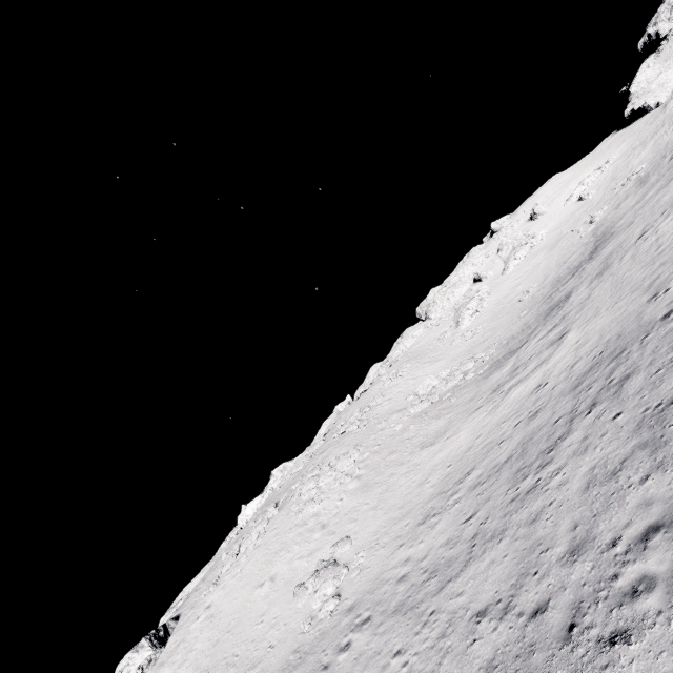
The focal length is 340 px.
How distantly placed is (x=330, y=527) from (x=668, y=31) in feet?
331

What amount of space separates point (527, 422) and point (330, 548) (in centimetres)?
1410

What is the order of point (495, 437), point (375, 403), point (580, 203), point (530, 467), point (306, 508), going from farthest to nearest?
point (580, 203)
point (375, 403)
point (306, 508)
point (495, 437)
point (530, 467)

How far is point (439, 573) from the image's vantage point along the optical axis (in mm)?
12422

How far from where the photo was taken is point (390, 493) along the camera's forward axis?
72.5 feet

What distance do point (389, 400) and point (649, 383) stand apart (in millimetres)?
30517

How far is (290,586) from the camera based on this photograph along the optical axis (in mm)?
21031

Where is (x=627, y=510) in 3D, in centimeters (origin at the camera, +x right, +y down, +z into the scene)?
(694, 415, 803)

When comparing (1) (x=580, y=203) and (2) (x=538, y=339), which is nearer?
(2) (x=538, y=339)

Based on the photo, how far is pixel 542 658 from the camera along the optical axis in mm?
6980

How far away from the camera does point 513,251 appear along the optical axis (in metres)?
60.9

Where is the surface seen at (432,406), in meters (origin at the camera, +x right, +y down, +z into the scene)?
(8.64, 6.28, 30.22)

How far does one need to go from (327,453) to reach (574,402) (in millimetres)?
27929

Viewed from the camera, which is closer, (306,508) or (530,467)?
(530,467)

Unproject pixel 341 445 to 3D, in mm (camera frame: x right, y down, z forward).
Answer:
(518, 11917, 36844)

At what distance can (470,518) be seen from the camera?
1360cm

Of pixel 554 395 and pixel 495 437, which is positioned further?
pixel 495 437

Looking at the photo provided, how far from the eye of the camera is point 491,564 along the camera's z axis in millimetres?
10555

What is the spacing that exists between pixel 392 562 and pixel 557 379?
12171 mm

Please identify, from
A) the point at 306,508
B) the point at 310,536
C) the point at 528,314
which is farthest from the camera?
the point at 528,314

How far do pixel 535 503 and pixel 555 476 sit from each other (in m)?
1.13

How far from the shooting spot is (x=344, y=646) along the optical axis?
13359 mm

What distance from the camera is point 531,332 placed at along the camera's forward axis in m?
28.8
